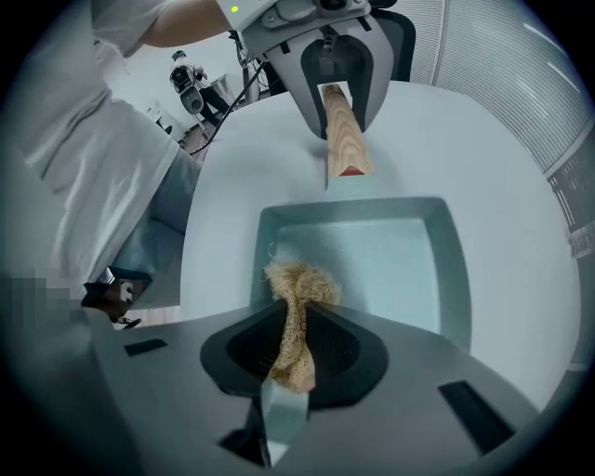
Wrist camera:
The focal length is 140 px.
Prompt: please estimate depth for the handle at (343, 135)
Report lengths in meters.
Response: 0.107 meters

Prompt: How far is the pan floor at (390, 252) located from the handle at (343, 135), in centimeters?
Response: 11.2 centimeters

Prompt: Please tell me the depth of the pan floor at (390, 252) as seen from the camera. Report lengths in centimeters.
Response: 11.1 centimeters

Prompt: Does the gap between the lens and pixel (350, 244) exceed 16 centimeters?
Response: no

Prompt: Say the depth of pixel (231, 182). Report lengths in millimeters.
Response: 184 millimeters

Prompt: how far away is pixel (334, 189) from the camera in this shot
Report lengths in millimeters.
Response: 108 millimeters

